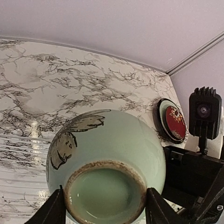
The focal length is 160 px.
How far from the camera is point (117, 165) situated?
0.294ft

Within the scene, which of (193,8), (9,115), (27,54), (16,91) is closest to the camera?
(9,115)

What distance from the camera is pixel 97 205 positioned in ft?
0.29

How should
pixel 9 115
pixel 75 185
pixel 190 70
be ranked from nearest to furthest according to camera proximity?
pixel 75 185 < pixel 9 115 < pixel 190 70

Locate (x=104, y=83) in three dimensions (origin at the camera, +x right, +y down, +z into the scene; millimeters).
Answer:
(-26, -105, 573)

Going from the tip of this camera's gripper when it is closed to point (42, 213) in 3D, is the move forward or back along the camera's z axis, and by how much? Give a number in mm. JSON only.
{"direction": "back", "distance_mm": 31}

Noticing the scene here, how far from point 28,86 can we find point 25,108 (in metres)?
0.07

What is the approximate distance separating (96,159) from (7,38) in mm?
541

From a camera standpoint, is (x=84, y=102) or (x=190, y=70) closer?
(x=84, y=102)

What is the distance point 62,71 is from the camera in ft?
1.60

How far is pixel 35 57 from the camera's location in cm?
44.9

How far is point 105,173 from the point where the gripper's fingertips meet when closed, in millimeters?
17

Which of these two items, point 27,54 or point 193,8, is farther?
point 193,8

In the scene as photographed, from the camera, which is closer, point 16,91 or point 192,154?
point 192,154

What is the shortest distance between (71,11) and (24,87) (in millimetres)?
281

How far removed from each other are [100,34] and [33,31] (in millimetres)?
250

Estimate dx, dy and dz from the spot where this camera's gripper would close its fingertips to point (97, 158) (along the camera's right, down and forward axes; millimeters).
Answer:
(-5, -27, 1)

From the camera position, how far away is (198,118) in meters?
0.16

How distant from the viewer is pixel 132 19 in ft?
1.68

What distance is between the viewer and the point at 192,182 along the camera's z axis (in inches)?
6.12

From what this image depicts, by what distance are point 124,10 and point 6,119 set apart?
0.50 metres

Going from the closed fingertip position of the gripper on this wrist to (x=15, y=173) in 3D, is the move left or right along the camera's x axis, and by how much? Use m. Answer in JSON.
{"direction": "left", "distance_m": 0.220}

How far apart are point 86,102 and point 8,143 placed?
265mm

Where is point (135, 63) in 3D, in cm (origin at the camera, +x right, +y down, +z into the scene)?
(11.7, -23.9, 74.5)

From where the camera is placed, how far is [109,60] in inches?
25.20

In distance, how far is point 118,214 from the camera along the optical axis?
0.09 m

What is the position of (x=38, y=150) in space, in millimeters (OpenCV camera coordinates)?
(-183, 96, 354)
